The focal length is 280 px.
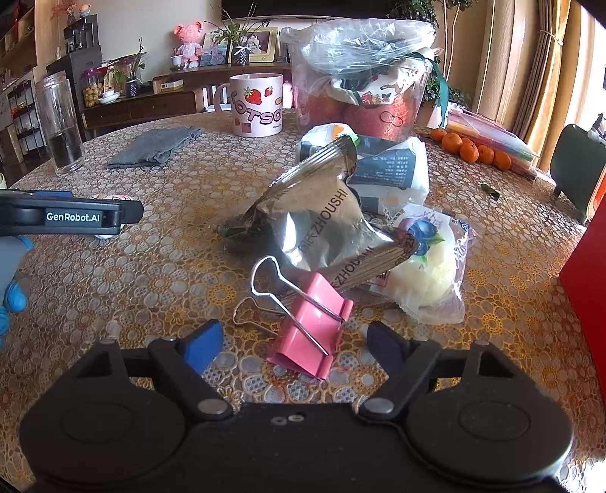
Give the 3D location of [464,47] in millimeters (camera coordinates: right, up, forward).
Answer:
(1023, 1289, 1118)

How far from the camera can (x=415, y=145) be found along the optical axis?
0.610ft

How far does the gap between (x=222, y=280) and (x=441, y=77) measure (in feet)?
1.136

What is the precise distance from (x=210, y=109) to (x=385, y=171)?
1.831 meters

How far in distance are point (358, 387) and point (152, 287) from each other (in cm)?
15.3

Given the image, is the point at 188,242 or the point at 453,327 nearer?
the point at 453,327

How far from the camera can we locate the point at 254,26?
4.582 ft

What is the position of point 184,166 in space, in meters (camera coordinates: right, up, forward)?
(-0.143, 0.118, 0.328)

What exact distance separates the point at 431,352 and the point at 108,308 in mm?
200

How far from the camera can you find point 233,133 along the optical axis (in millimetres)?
418

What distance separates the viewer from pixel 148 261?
0.204 m

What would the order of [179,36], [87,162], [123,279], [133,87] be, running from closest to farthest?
[123,279] < [87,162] < [179,36] < [133,87]

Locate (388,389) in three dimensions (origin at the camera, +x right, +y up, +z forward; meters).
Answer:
(0.023, -0.032, 0.062)

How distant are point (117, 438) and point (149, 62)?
2517mm

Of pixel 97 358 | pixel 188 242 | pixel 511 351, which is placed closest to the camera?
pixel 97 358

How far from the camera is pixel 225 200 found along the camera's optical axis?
26.8 centimetres

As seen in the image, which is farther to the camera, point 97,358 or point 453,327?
point 453,327

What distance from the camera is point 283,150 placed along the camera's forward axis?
363 mm

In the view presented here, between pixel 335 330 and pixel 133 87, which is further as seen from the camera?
pixel 133 87

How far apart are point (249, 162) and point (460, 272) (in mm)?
269

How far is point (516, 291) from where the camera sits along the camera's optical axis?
189 millimetres

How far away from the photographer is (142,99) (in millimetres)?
1540

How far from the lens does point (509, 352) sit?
148 millimetres
